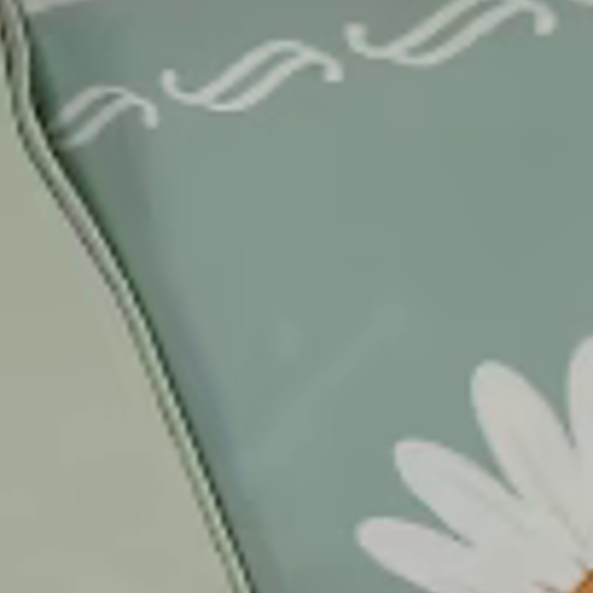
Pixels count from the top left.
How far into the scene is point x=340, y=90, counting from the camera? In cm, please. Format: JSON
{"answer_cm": 23.2}
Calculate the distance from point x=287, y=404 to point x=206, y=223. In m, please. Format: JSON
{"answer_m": 0.038}
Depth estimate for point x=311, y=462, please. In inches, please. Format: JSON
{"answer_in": 10.3}
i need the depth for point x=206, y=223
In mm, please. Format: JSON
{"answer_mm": 250}
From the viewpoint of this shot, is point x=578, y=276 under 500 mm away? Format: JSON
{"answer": true}
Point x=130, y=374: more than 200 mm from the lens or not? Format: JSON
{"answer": true}
